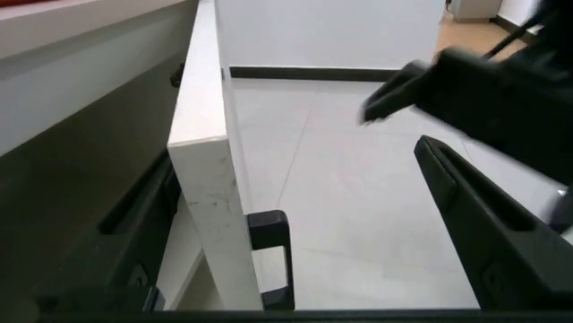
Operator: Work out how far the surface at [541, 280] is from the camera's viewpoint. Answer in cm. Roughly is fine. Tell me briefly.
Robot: The surface at [541, 280] has a depth from the camera of 6 centimetres.
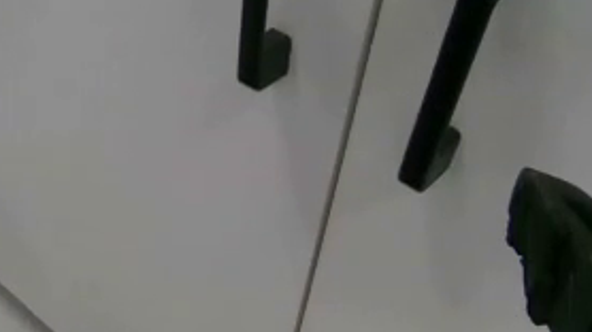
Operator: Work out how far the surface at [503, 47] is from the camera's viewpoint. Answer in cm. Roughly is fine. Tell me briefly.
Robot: The surface at [503, 47] has a depth from the camera of 23 centimetres.
